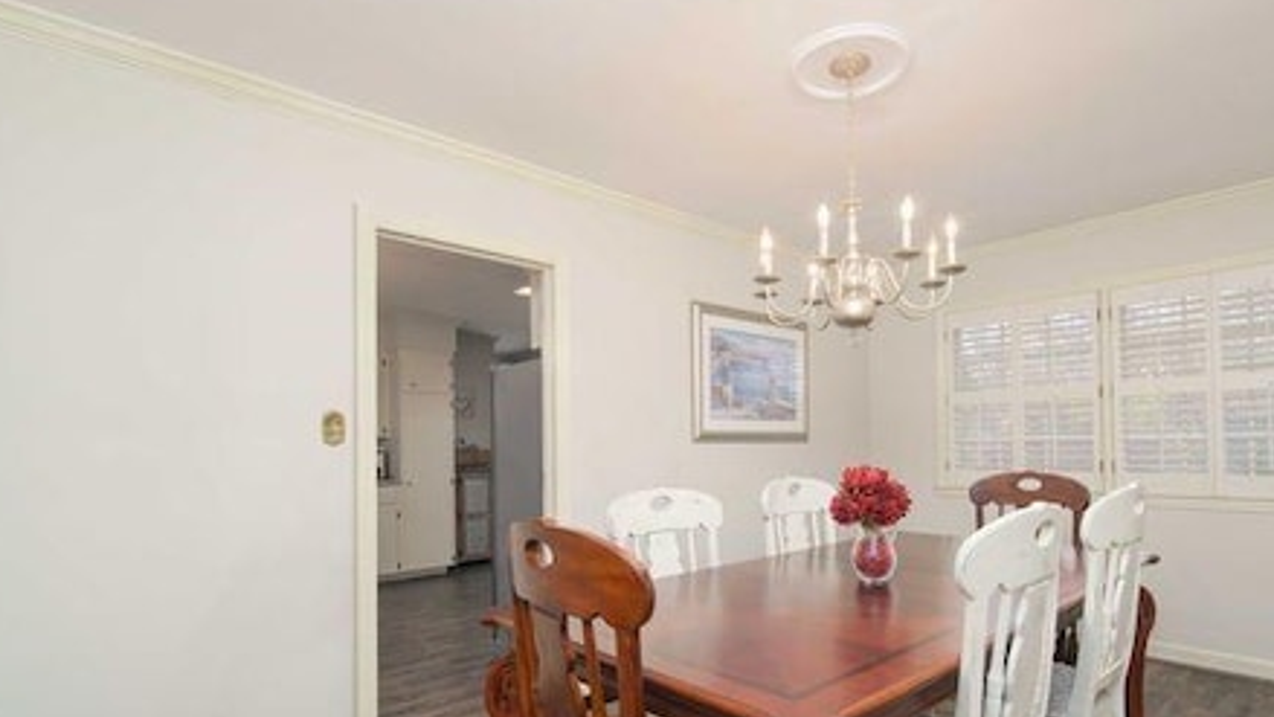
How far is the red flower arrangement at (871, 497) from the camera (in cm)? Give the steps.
Edge pixels: (830, 501), (912, 501)
Actual span ~ 24.7 cm
Apparent span = 912 - 830 = 82 px
Focal length ~ 680 px
Distance = focal length * actual span / apparent span = 680 * 24.7 / 82 = 204.8 cm
